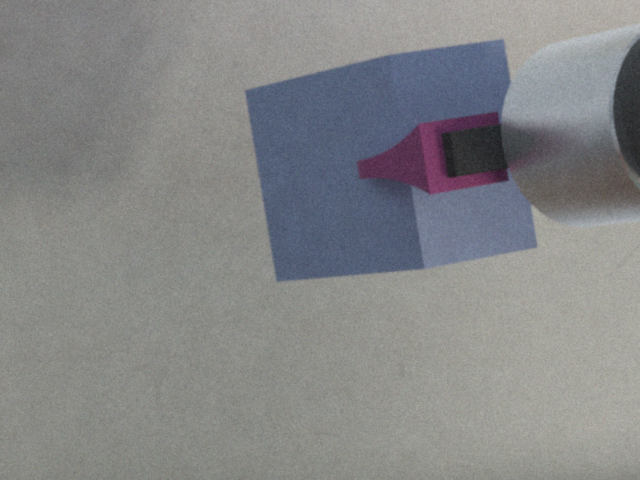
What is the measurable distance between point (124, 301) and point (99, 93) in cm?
12.4

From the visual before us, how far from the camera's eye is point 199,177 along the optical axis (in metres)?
1.094

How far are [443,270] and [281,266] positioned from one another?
0.737 ft

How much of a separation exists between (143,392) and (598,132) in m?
0.484

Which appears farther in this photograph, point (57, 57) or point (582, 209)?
point (57, 57)

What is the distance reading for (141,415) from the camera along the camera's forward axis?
118.6cm

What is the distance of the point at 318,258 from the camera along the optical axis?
911mm

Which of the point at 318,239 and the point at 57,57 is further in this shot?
the point at 57,57

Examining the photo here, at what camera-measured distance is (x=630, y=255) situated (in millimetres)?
1160

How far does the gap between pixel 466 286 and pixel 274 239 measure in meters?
0.237

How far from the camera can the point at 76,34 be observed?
103.5 cm

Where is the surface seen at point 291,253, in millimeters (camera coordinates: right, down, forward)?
(-11, 5, 930)

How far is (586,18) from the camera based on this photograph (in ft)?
3.494

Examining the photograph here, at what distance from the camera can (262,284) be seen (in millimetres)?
1141

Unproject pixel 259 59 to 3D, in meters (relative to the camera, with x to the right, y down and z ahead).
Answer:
(-0.027, -0.080, 1.056)

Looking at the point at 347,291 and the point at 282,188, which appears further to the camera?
the point at 347,291

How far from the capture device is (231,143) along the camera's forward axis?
108.4 cm
